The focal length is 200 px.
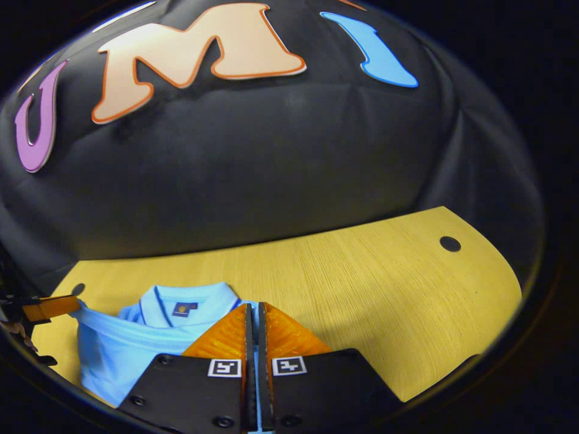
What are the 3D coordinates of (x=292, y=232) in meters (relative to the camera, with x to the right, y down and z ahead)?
(0.007, 0.034, 0.367)

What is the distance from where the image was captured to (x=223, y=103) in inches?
8.68

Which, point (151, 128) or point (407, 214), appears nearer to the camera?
point (151, 128)

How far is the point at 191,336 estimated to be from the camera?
0.171 metres

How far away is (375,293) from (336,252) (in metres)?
0.107

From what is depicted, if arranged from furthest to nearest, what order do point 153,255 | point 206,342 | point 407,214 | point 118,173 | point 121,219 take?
point 407,214 > point 153,255 > point 121,219 > point 118,173 > point 206,342

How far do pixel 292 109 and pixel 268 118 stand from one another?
0.138 feet

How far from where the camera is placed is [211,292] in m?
0.251

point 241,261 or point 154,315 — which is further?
point 241,261

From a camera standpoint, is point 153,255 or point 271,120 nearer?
point 271,120

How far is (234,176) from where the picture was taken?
283 millimetres

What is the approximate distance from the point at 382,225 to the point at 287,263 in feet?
0.715

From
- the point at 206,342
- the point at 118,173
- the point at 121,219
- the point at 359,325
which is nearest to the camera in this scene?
the point at 206,342

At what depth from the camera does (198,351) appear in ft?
0.211

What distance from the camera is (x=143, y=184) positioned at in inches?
9.70

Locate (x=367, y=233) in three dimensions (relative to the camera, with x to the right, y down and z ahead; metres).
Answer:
(0.150, 0.034, 0.349)

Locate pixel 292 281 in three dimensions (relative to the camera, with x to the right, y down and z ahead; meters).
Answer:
(0.007, 0.105, 0.262)

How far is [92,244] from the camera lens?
26.6 cm

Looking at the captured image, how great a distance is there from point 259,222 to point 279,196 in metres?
0.065

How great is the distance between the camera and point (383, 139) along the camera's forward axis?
0.307 m

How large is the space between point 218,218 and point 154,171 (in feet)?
0.471

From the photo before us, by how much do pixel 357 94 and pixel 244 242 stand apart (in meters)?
0.376

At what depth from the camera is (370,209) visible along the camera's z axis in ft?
1.242
